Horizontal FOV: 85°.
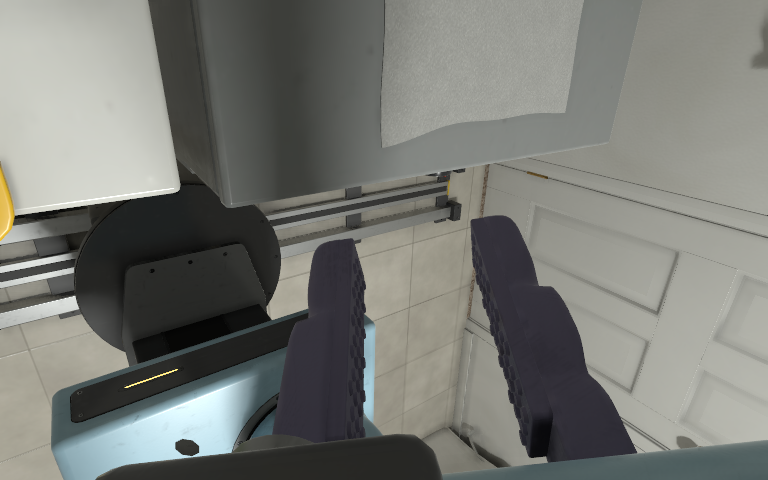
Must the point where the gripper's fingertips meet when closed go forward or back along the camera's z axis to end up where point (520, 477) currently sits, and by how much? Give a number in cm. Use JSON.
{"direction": "back", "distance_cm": 6.7}

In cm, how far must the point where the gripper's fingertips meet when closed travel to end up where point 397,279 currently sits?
161.2

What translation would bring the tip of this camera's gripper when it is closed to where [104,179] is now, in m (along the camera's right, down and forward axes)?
(-0.188, -0.047, 0.176)

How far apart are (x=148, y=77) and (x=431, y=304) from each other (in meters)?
1.708

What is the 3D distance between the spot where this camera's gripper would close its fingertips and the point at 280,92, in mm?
269

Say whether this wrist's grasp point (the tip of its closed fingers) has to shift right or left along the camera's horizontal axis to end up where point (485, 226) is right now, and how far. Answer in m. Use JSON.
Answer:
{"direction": "right", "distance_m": 0.032}

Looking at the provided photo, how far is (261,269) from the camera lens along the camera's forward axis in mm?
1067

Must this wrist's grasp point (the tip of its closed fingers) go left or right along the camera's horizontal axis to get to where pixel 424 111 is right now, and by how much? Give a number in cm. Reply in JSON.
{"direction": "right", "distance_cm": 4.8}

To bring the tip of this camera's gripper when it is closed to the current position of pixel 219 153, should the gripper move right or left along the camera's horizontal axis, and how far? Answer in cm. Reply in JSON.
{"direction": "left", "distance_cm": 12.4}

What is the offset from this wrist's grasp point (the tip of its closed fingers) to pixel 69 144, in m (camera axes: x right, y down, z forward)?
(-0.199, -0.068, 0.158)

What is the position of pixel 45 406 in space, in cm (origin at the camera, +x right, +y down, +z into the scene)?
(-89.6, 44.1, 111.8)

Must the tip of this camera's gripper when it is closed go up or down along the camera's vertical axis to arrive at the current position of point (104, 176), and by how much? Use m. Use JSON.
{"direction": "up", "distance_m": 0.049}

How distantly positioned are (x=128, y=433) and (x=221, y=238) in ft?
2.118

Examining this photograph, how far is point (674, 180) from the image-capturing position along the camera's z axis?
1221mm

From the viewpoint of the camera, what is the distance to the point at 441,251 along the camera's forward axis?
1819mm

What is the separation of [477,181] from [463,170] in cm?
18.4

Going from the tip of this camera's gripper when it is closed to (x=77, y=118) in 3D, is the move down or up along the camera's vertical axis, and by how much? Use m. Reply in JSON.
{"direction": "up", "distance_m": 0.084}

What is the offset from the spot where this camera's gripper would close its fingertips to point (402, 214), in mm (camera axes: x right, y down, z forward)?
(77, -102, 1488)

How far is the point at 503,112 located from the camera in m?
0.501

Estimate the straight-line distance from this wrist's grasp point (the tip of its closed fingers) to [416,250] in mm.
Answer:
1615
